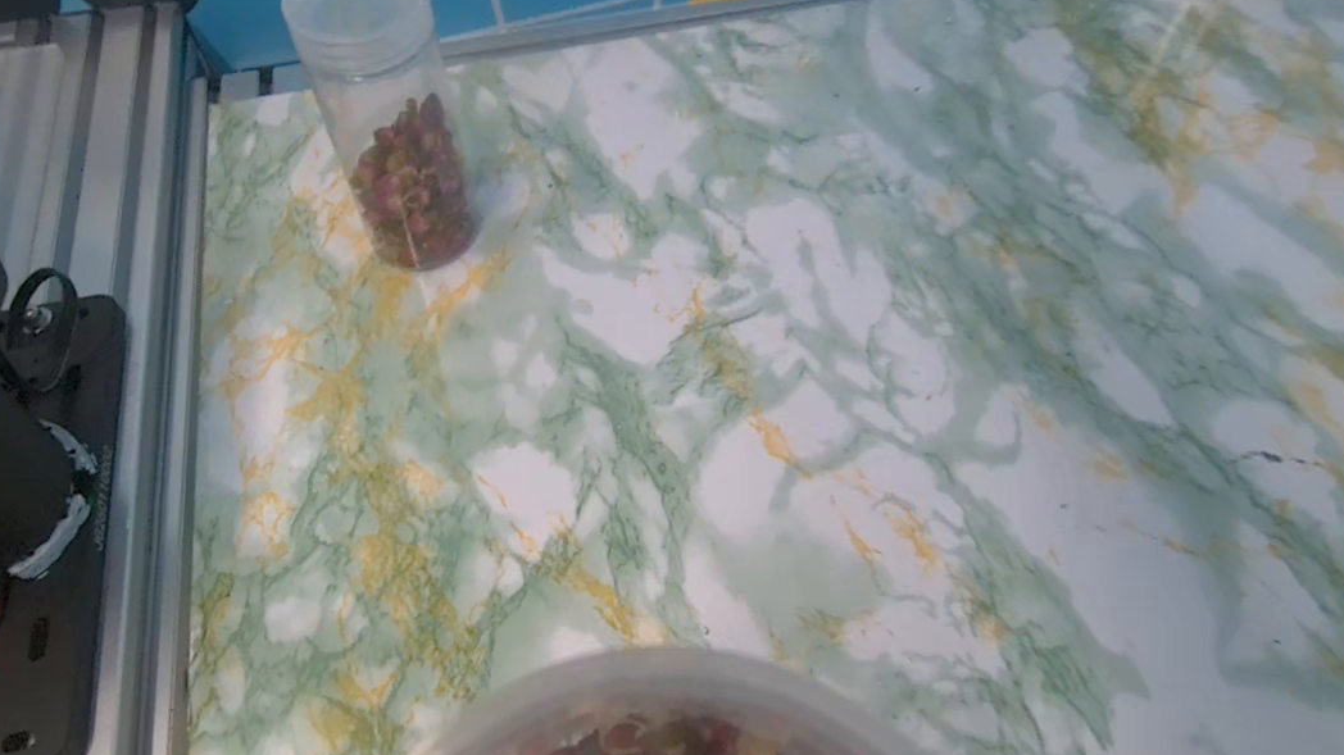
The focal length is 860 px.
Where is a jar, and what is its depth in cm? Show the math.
Pixel: (357, 0)
Edges: (328, 130), (448, 88)
Apparent size = √((448 - 328)² + (130 - 88)²) = 127 px
Real size ≈ 5.3 cm
Distance = focal length × real size / apparent size = 860 × 5.3 / 127 = 35.9 cm
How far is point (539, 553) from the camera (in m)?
0.35
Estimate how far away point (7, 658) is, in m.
0.31
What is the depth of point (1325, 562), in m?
0.35
